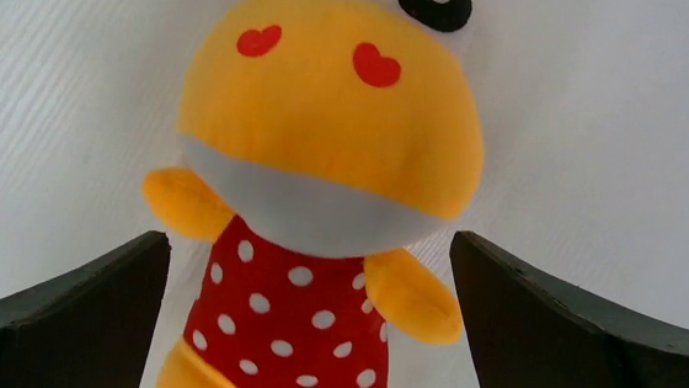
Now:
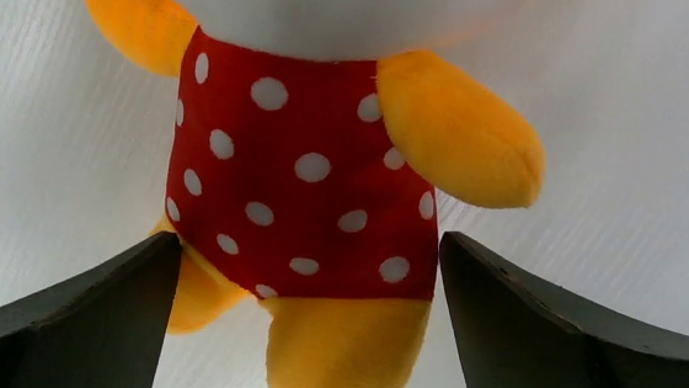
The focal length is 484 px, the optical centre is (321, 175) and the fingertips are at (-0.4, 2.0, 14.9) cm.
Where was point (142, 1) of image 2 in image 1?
[193, 195]
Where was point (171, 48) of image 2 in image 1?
[212, 227]
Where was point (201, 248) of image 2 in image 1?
[222, 369]
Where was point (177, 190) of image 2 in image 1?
[208, 327]
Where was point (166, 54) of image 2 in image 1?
[207, 230]
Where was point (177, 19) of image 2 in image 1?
[218, 207]
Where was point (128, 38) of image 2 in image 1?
[178, 219]
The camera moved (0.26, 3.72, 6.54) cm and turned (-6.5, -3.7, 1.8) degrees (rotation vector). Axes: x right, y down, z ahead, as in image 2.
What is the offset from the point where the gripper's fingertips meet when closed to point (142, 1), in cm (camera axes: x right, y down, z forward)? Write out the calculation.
Same point in image 1: (193, 195)
Lens distortion: small
Without the rotation = (193, 195) rotated by (6.5, 3.7, -1.8) degrees = (226, 144)
Shift in y = 144 − 1 = 143 px
Pixels from centre = 144 − 175 = -31 px
Depth = (focal length × move down − pixels from centre × move ahead) / shift = (484 × 3.72 − (-31) × 6.54) / 143 = (1800.48 − (-202.74)) / 143 = 2003.22 / 143 = 14.0 cm
Right of the camera = (x − centre x) × depth / focal length = (142 − 321) × 14.0 / 484 = -5.2 cm
Down from the camera = (y − centre y) × depth / focal length = (1 − 175) × 14.0 / 484 = -5.0 cm
From the fingertips = (right, down, depth) − fingertips = (-5.2, -5.0, 14.0) − (-0.4, 2.0, 14.9) = (-4.8, -7.0, -0.9) cm
Would closing now pinch that exact spot? no
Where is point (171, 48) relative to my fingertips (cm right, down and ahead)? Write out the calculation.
Same point in image 1: (212, 227)
Lens distortion: small
Without the rotation = (212, 227) rotated by (6.5, 3.7, -1.8) degrees = (246, 174)
Shift in y = 174 − 48 = 126 px
Pixels from centre = 174 − 175 = -1 px
Depth = (focal length × move down − pixels from centre × move ahead) / shift = (484 × 3.72 − (-1) × 6.54) / 126 = (1800.48 − (-6.54)) / 126 = 1807.02 / 126 = 14.3 cm
Right of the camera = (x − centre x) × depth / focal length = (171 − 321) × 14.3 / 484 = -4.4 cm
Down from the camera = (y − centre y) × depth / focal length = (48 − 175) × 14.3 / 484 = -3.8 cm
From the fingertips = (right, down, depth) − fingertips = (-4.4, -3.8, 14.3) − (-0.4, 2.0, 14.9) = (-4.0, -5.8, -0.6) cm
Would closing now pinch that exact spot? no
